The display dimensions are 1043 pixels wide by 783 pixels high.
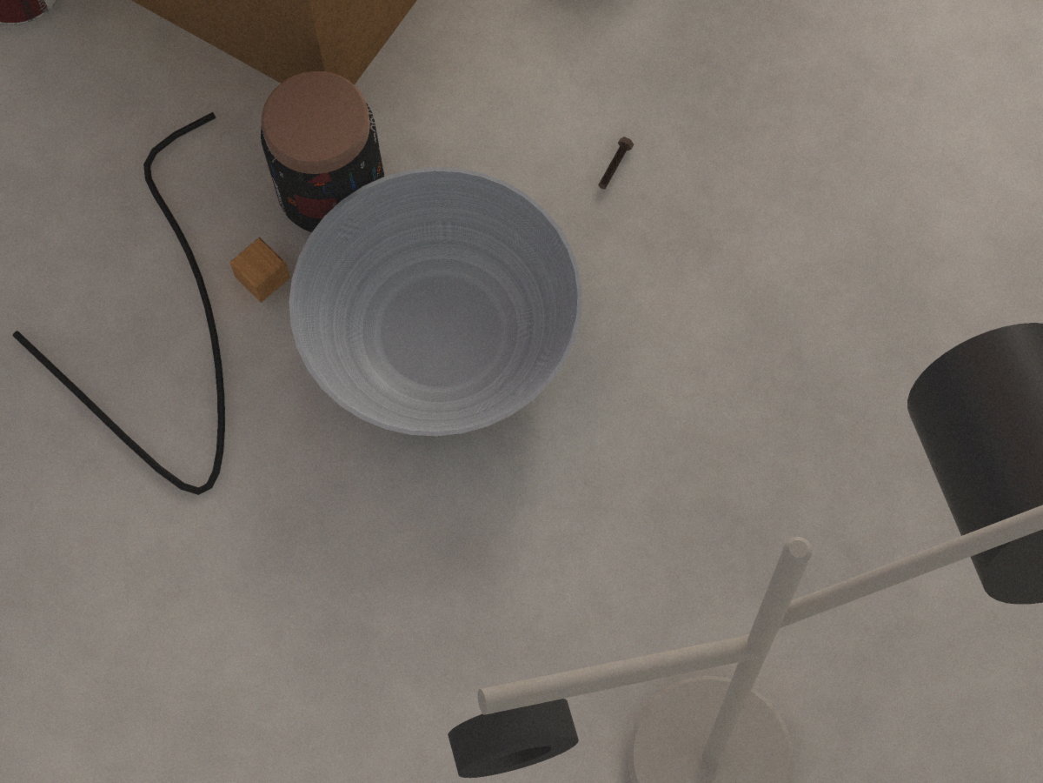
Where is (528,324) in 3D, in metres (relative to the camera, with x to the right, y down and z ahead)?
(0.004, -0.044, 1.272)

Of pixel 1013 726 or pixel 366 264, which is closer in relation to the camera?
pixel 1013 726

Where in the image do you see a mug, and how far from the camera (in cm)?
[989, 446], 84.2 cm

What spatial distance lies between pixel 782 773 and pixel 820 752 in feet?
0.108

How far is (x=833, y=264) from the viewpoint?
129.7 centimetres

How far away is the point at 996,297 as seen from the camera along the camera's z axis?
128.6 cm

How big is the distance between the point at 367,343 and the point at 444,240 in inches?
3.46

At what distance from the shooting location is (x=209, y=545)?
1.233 metres

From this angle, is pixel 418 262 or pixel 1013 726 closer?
pixel 1013 726

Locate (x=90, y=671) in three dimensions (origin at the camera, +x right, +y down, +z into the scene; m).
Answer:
(-0.271, 0.176, 1.205)

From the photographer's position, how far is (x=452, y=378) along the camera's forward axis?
126.7 cm

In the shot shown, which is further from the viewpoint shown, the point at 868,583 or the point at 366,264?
the point at 366,264

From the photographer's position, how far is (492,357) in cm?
127.3

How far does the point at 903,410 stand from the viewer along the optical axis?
1.259 metres

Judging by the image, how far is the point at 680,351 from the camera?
1.276 meters

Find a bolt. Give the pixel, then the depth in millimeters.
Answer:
(615,161), 1320 millimeters

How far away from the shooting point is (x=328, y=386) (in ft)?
3.983

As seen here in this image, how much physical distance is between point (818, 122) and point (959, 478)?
53.3 cm

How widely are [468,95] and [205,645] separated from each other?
0.426 metres
